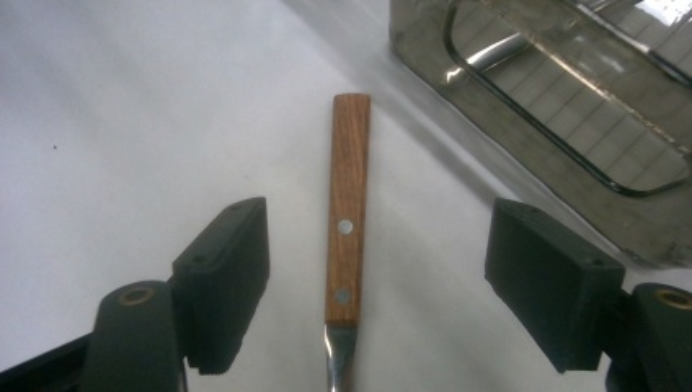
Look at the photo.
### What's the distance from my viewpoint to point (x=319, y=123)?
16.6 cm.

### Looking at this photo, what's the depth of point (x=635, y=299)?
6.2 cm.

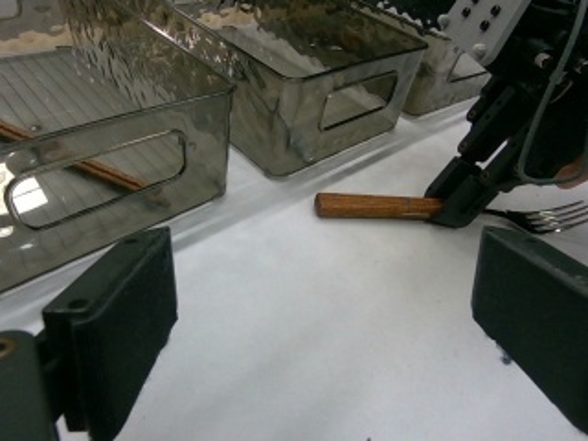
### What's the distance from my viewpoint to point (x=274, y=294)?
21.4 cm.

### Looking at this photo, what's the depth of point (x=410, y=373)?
19.3 cm.

